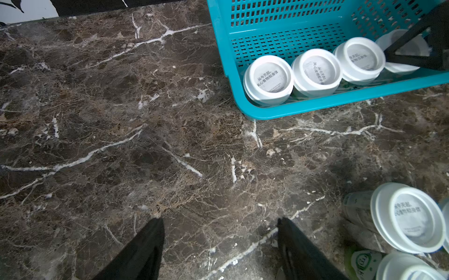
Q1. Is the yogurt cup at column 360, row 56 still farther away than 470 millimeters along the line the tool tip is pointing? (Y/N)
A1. N

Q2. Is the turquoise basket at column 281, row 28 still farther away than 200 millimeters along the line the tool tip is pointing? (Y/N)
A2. Y

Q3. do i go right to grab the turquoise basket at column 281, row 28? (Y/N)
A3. Y

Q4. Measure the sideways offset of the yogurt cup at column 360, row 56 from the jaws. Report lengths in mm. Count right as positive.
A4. 221

